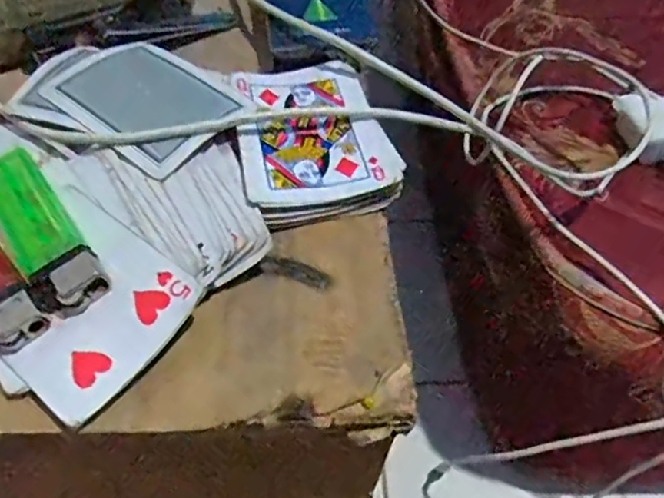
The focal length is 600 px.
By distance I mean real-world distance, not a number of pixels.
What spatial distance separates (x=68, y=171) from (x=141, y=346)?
0.091m

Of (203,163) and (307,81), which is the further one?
(307,81)

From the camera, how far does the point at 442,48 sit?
21.79 inches

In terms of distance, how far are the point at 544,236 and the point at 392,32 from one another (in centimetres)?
25.0

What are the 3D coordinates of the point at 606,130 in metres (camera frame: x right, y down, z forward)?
(0.225, -0.097, 0.495)

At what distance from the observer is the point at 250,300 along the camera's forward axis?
0.748ft

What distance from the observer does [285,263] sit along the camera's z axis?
238mm

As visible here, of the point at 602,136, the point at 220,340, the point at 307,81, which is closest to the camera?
the point at 220,340

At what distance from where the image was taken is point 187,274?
0.703 ft

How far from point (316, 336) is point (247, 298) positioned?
31 millimetres

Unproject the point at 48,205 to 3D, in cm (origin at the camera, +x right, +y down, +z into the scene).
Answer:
(-11.2, -1.7, 23.7)

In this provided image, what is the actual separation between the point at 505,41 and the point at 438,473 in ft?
1.363

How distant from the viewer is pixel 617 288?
1.249ft

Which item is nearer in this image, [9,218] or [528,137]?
[9,218]

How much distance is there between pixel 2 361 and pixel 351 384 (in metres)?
0.119

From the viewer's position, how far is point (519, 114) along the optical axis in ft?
1.700

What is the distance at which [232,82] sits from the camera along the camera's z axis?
11.27 inches

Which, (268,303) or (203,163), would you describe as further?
(203,163)

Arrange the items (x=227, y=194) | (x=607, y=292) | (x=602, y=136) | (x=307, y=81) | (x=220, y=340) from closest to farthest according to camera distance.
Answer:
1. (x=220, y=340)
2. (x=227, y=194)
3. (x=307, y=81)
4. (x=607, y=292)
5. (x=602, y=136)

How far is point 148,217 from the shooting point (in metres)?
0.237

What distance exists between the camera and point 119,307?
214mm

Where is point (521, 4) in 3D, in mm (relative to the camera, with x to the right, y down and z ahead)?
(195, -252, 621)

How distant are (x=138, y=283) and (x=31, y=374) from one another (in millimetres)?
46
